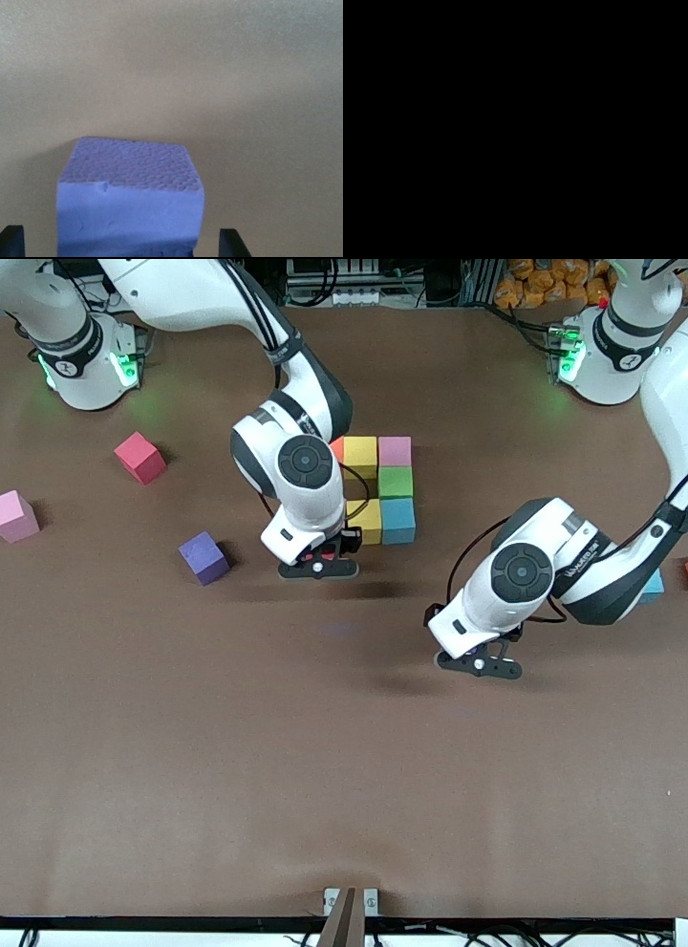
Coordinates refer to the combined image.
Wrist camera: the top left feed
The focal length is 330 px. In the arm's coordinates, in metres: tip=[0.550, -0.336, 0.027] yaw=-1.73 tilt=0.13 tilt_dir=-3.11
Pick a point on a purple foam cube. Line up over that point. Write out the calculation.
Purple foam cube: pixel (130, 224)
Where the gripper would land: (122, 245)
Offset right in the image: about 0.006 m
Offset up in the image: about 0.026 m
Image right, in the arm's axes = (cos(yaw), sin(yaw)) = (cos(-1.73), sin(-1.73)) = (-0.159, -0.987)
Image up, in the arm's axes = (-sin(yaw), cos(yaw)) = (0.987, -0.159)
Move = offset right * image right + offset up * image up = 0.006 * (-0.159, -0.987) + 0.026 * (0.987, -0.159) = (0.025, -0.010) m
Target = tip + move = (0.550, -0.336) + (0.025, -0.010) = (0.575, -0.346) m
Length of the move = sqrt(0.025^2 + (-0.010)^2) = 0.027 m
Already lined up (within 0.02 m)? 0.027 >= 0.02, so no
